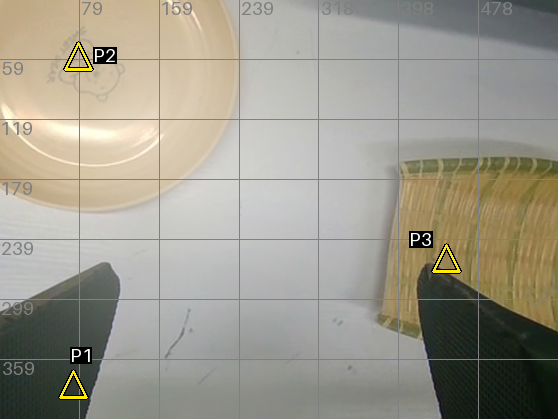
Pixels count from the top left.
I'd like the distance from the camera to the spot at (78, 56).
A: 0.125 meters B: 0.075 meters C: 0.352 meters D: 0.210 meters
C
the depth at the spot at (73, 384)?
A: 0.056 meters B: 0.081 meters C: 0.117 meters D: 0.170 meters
C
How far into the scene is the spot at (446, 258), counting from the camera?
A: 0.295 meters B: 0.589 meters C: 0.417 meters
C
